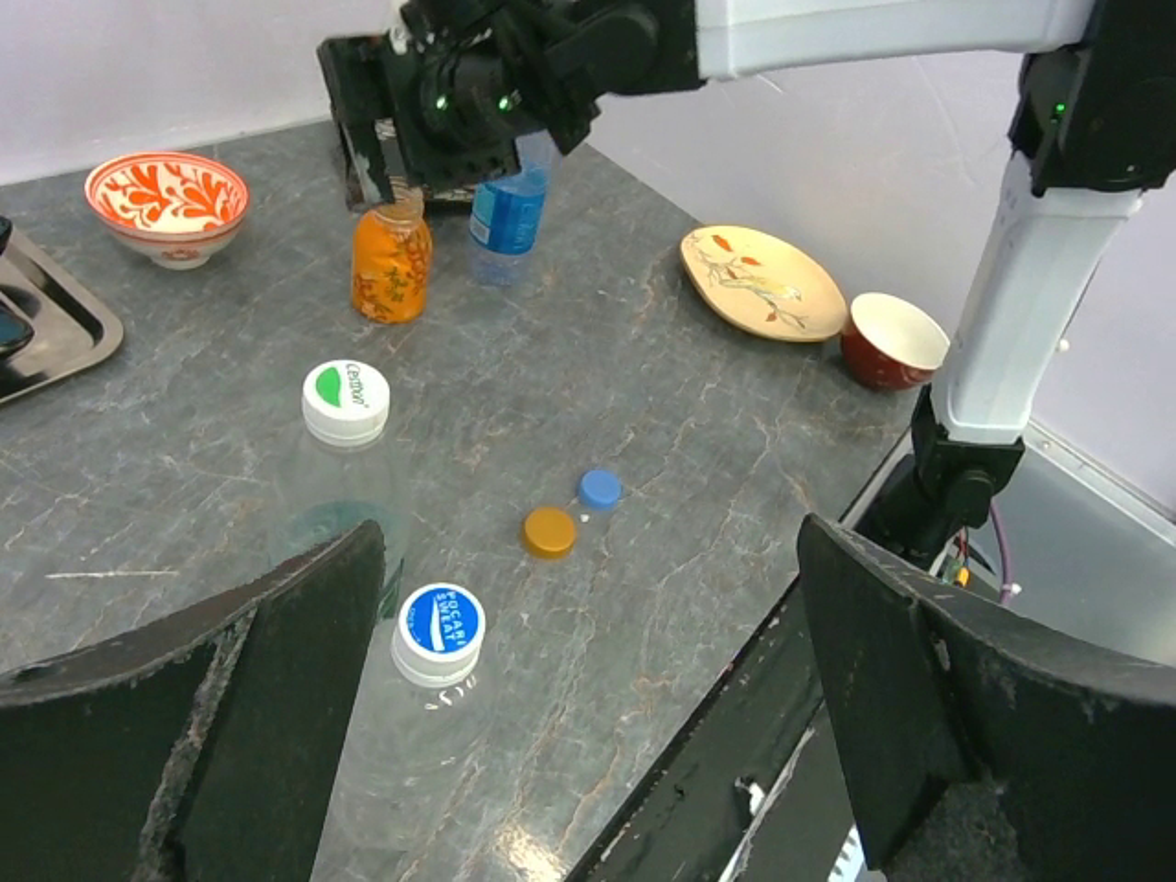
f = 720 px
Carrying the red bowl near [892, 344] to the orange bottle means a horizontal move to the left in the frame.
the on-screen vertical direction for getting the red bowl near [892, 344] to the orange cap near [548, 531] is down
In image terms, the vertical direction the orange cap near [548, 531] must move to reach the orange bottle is up.
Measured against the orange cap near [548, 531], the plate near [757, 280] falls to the right in the image.
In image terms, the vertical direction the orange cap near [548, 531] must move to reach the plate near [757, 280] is up.
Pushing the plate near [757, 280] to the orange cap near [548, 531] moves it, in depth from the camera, closer
